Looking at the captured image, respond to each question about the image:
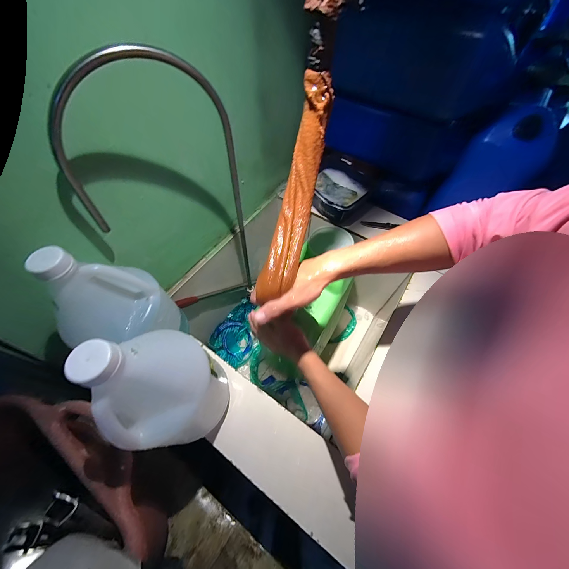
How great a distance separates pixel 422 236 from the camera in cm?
32.4

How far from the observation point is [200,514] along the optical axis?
44.6cm

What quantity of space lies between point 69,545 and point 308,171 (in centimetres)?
44.7

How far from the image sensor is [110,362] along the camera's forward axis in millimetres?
227

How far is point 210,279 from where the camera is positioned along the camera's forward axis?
899 millimetres

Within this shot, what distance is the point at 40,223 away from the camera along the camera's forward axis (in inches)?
13.60

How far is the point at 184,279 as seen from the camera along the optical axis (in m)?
0.620

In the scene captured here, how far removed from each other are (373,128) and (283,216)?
506 mm

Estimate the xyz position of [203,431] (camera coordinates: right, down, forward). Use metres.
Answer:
(-0.138, 0.250, 0.411)

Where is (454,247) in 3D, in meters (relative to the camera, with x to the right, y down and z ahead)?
(0.228, -0.049, 0.326)

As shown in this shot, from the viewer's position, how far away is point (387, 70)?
0.515 m

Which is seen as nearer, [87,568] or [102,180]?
[87,568]

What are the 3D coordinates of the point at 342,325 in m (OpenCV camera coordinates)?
(0.226, 0.159, 0.943)

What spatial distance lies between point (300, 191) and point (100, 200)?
0.312 m

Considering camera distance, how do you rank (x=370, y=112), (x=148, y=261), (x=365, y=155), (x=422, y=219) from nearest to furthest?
(x=422, y=219) → (x=148, y=261) → (x=370, y=112) → (x=365, y=155)

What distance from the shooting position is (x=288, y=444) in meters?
0.441

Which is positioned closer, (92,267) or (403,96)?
(92,267)

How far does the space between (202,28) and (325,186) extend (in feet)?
1.454

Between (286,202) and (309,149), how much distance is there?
0.071 m

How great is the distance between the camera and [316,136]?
0.304 meters

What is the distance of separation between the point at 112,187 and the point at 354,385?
0.819 meters

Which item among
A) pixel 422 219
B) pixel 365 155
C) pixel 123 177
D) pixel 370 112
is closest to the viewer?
pixel 422 219

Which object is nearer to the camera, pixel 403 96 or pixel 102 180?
pixel 102 180
